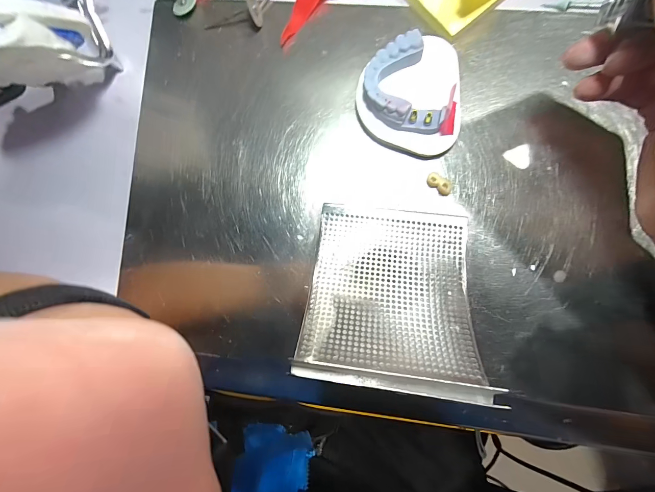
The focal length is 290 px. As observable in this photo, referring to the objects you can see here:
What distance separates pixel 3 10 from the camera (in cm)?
13.8

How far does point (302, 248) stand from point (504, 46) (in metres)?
0.201

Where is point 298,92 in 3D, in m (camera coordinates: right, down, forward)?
(-0.021, -0.113, 0.215)

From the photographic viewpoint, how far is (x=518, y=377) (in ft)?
0.647

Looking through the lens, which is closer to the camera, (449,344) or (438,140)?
(449,344)

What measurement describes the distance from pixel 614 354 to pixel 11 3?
0.397 metres

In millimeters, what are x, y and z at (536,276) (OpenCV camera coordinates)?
(141, 21, 197)

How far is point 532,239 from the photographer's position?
0.198 m

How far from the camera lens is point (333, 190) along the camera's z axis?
0.210 meters

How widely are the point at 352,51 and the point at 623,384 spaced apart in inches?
11.65

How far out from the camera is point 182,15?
22.3 centimetres

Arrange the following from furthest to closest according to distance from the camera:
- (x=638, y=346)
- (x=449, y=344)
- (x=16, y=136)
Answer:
(x=16, y=136) → (x=638, y=346) → (x=449, y=344)

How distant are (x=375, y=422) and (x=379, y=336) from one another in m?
0.283

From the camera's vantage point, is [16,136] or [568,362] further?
[16,136]

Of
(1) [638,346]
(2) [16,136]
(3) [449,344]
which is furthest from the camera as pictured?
(2) [16,136]

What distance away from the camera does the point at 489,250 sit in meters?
0.200

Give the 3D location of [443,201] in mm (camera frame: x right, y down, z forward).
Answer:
(81, -31, 204)

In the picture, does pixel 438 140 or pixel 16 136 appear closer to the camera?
pixel 438 140

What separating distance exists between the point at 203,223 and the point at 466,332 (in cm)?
19.2

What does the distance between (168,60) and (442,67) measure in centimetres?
20.3

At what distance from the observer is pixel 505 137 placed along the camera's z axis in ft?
0.661

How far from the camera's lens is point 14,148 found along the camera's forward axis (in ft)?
0.765

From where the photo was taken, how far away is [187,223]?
0.718ft
